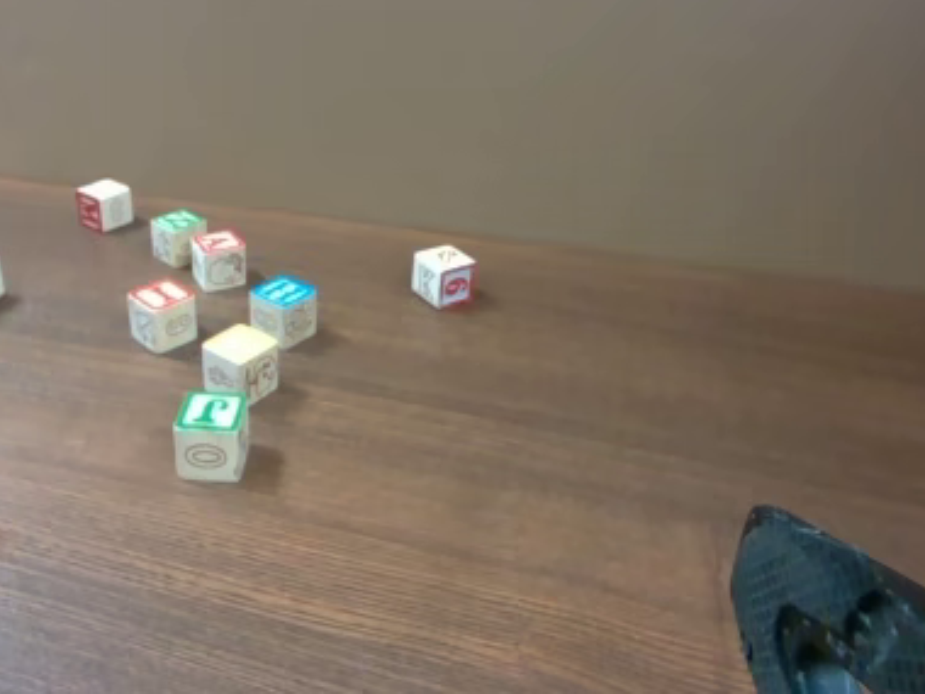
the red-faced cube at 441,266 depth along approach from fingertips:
39.5 centimeters.
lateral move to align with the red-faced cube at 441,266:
Right: 5.4 centimeters.
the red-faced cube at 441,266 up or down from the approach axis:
Down.
